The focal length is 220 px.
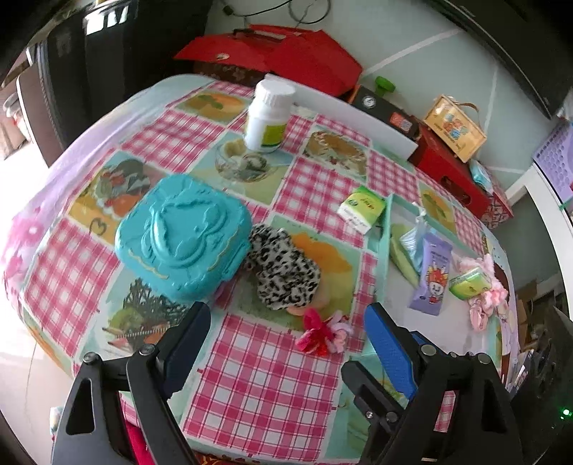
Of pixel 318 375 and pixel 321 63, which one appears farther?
pixel 321 63

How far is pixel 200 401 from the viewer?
139mm

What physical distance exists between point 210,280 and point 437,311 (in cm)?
28.7

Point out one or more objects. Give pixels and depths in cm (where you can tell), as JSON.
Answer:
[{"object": "bench", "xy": [258, 386], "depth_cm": 16.1}, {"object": "leopard scrunchie", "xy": [283, 272], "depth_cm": 17.4}, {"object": "teal case", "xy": [183, 236], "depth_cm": 11.9}, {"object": "red-and-pink hair tie", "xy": [321, 334]}]

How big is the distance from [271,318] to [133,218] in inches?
5.75

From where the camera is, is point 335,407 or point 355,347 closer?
point 335,407

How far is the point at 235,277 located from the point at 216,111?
0.978ft

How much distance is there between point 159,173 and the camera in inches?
9.19

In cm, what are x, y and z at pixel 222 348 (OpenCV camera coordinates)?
(-5.5, 8.9, 17.1)

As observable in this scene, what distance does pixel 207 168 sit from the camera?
0.259m

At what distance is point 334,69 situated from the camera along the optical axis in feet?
1.230

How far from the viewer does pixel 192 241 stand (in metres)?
0.118

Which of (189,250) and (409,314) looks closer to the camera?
(189,250)

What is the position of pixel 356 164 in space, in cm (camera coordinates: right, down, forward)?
(12.3, -14.2, 34.9)

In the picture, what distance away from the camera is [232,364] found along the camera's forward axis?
0.544 ft

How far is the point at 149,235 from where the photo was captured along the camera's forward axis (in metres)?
0.116

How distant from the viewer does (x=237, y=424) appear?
0.136 metres
